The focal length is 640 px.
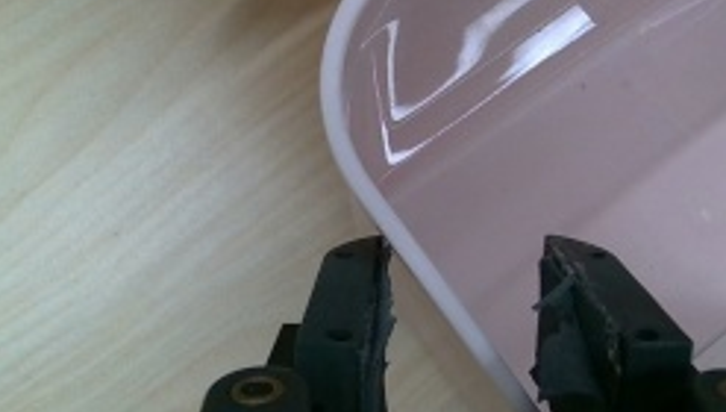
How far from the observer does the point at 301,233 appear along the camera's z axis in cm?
21.2

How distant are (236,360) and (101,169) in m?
0.077

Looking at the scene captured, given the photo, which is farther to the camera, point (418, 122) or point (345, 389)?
point (418, 122)

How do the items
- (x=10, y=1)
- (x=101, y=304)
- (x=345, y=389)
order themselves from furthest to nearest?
(x=10, y=1), (x=101, y=304), (x=345, y=389)

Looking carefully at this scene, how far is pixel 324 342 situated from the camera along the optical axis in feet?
0.251

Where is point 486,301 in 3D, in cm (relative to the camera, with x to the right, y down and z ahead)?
(4.1, 3.2, 20.6)

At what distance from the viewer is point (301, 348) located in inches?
3.02

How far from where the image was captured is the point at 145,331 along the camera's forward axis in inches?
8.13

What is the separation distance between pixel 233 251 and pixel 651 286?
140mm

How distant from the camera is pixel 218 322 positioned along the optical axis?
0.678 ft

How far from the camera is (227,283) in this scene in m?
0.209

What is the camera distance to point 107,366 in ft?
0.672

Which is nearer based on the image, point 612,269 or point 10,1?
point 612,269

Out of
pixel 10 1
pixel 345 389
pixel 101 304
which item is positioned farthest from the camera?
pixel 10 1

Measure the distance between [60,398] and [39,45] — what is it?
4.59 inches

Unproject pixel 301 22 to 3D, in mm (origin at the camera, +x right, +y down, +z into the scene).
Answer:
(-21, -62, 226)

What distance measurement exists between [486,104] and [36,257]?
0.156m

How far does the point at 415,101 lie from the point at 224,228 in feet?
0.248

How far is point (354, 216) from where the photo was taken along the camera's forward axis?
0.213 m

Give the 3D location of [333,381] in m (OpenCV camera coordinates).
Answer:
(-0.003, 0.021, 0.077)

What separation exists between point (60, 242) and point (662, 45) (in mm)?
216

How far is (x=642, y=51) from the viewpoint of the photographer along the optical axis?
0.224 meters

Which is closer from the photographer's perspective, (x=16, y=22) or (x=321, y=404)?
(x=321, y=404)
